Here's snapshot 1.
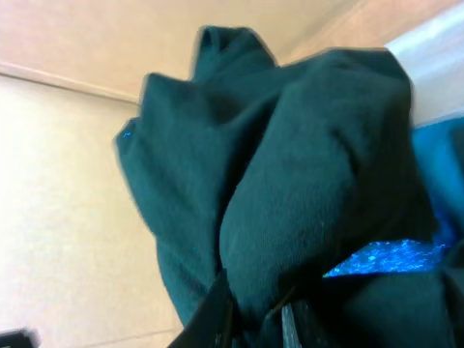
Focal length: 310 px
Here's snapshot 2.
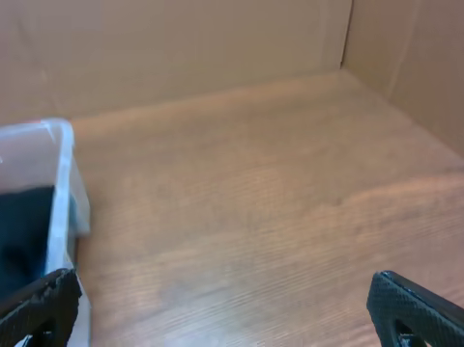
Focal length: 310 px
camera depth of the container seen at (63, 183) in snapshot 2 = 0.32 metres
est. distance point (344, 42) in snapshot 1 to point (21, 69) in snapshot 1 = 0.75 metres
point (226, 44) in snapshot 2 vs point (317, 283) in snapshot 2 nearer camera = point (317, 283) in snapshot 2
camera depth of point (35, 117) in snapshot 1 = 0.86 metres
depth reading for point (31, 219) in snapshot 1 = 0.82 metres
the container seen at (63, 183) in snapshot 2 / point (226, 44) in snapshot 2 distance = 0.46 metres
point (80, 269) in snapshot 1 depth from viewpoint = 0.85 metres
